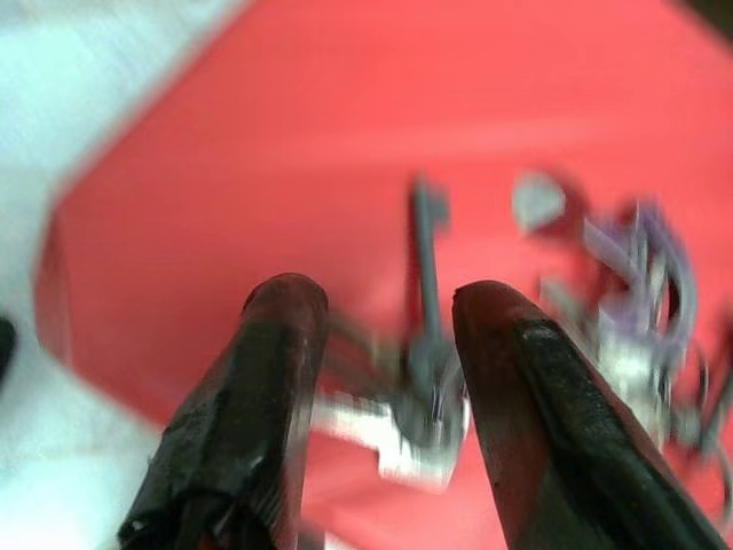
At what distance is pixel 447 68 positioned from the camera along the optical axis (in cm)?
16.3

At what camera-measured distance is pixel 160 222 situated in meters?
0.132

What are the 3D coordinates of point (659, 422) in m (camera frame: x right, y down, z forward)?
(0.095, 0.050, 0.149)

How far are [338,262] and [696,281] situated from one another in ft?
0.432

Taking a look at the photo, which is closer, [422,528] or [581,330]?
[422,528]

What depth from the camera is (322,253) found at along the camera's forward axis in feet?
0.462

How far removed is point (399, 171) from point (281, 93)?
0.045 meters

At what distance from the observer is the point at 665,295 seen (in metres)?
0.164

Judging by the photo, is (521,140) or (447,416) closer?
(447,416)

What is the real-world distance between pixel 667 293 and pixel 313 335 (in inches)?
5.70

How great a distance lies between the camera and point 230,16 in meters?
0.150

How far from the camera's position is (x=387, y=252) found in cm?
14.6

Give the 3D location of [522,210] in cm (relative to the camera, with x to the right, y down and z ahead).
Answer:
(5.5, -2.0, 16.1)

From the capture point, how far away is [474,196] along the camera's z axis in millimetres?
157

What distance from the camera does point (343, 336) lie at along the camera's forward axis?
0.135m

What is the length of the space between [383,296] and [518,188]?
6.4 centimetres

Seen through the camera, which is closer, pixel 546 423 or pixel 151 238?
pixel 546 423

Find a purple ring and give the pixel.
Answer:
[640,287]
